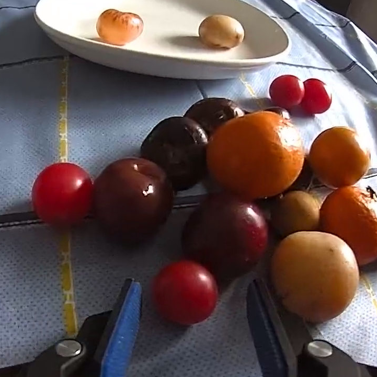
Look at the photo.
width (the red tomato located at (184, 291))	3 cm
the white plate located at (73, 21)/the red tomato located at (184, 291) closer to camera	the red tomato
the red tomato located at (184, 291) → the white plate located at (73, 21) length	29 cm
